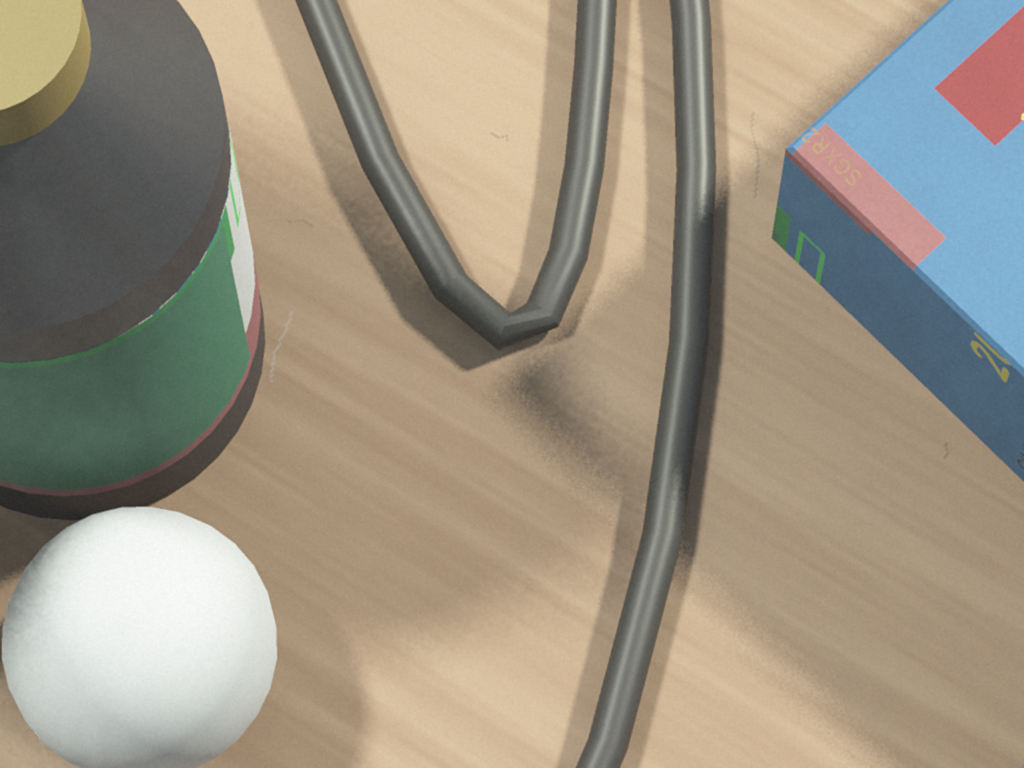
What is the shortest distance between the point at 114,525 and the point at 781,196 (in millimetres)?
125

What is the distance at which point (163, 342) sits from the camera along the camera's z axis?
0.651 metres

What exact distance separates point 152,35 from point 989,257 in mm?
146

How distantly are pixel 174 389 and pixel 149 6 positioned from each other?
0.237ft

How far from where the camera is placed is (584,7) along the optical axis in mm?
739

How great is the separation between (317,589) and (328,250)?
0.060 m

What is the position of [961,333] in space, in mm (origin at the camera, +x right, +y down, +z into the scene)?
(73, -8, 687)

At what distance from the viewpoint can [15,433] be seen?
2.201ft

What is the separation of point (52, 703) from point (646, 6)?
0.168 metres

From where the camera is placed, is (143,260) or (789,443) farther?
(789,443)

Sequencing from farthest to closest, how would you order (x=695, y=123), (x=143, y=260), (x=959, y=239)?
(x=695, y=123) → (x=959, y=239) → (x=143, y=260)

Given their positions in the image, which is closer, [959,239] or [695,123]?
[959,239]

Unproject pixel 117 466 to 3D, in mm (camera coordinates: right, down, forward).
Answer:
(-64, 13, 692)

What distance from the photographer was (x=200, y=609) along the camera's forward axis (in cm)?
67.0

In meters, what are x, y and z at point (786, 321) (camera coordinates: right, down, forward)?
(0.047, -0.011, 0.728)

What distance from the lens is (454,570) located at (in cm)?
71.5

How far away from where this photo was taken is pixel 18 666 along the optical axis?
2.217 ft

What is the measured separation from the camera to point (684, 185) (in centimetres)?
72.9

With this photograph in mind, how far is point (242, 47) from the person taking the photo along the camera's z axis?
0.744m

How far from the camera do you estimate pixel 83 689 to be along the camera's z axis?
668mm

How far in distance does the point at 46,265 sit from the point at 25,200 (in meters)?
0.012

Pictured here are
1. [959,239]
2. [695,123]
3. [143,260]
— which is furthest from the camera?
[695,123]
